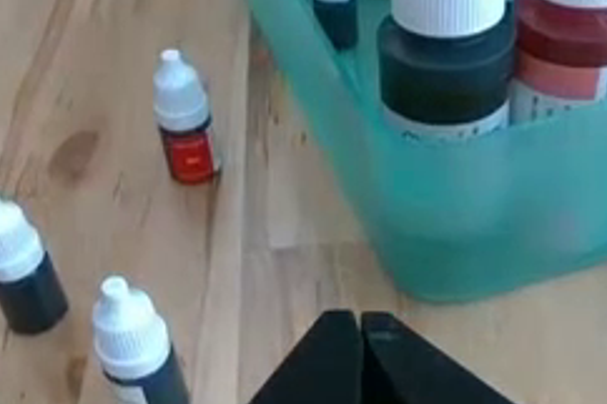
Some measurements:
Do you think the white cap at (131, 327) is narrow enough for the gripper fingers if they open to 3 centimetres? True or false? True
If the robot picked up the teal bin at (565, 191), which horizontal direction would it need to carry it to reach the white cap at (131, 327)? Left
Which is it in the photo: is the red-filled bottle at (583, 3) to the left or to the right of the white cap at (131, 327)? Right
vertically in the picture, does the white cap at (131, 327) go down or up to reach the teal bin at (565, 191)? Up
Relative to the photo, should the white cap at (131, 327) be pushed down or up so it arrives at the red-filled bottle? Up
